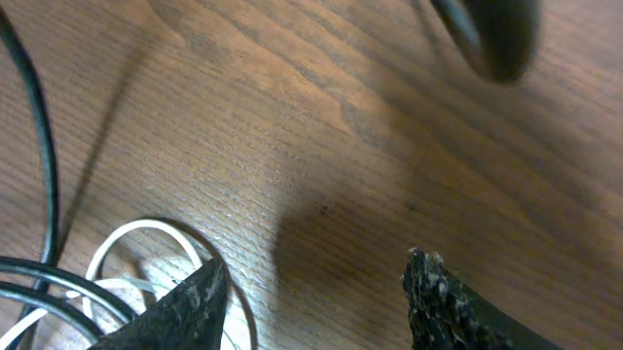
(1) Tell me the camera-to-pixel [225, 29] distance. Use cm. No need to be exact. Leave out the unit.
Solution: 15
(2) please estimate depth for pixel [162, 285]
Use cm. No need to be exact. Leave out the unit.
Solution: 13
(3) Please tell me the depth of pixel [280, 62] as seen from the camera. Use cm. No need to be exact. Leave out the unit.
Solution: 15
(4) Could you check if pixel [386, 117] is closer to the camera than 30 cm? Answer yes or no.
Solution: Yes.
